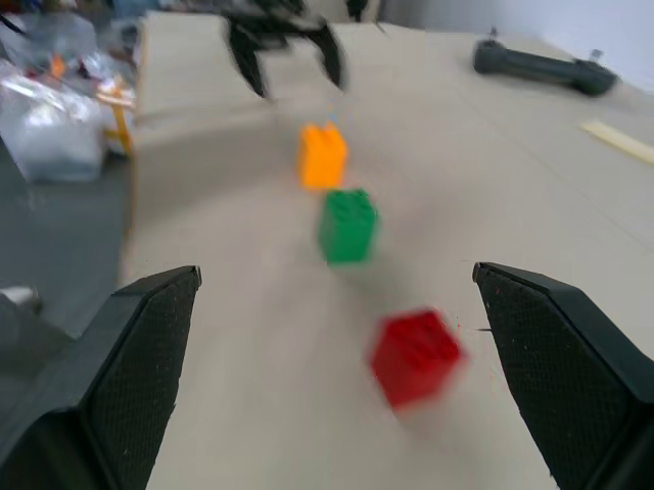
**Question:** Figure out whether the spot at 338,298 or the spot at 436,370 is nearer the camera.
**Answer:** the spot at 436,370

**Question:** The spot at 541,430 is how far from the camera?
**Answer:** 7.5cm

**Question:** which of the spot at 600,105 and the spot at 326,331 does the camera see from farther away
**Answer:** the spot at 600,105

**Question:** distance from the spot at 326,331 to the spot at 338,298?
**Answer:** 2.6cm

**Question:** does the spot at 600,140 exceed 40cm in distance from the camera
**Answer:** yes

